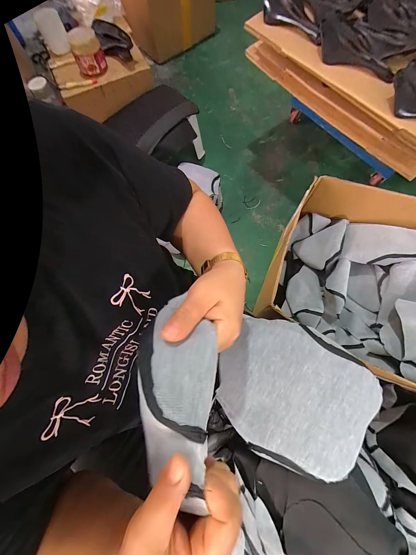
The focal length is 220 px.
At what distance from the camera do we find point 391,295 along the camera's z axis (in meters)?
0.62

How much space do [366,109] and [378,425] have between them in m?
0.86

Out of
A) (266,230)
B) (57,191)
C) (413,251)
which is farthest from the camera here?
(266,230)

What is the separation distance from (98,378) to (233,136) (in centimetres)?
114.0

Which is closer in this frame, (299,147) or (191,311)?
(191,311)

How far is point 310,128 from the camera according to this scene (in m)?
0.99

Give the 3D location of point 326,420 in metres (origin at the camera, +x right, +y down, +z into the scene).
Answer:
(0.164, 0.198, 0.309)

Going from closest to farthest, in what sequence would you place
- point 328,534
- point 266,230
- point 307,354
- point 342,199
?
1. point 307,354
2. point 328,534
3. point 342,199
4. point 266,230

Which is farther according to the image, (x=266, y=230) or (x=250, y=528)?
(x=266, y=230)

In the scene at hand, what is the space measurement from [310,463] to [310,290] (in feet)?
1.66

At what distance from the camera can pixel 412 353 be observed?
1.772 feet

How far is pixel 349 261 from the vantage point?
64.8cm

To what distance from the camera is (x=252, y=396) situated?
0.34m

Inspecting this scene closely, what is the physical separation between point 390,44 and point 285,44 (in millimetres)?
255

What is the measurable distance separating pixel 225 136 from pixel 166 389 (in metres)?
1.17

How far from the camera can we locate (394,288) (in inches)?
24.38

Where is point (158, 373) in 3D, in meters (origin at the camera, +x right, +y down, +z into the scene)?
(-0.039, 0.075, 0.175)

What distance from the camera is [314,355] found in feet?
1.11

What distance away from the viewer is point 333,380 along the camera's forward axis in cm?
32.1

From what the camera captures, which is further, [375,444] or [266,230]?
[266,230]

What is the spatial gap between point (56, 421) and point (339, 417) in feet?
1.13

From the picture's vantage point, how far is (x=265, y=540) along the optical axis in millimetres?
494

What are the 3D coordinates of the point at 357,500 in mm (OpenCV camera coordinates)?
(304, 452, 453)
